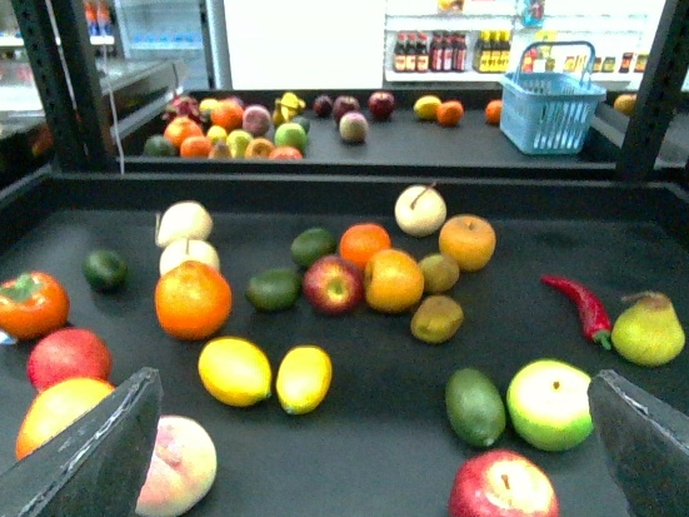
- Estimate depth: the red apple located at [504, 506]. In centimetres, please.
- Approximately 36.1 centimetres
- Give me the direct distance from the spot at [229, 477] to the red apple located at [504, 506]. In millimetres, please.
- Approximately 245 millimetres
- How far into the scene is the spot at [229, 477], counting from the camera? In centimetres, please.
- Approximately 45.5 centimetres
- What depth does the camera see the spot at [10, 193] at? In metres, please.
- Approximately 0.885 metres
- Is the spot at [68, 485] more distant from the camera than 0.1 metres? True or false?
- False
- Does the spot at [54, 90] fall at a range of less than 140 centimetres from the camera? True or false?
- True
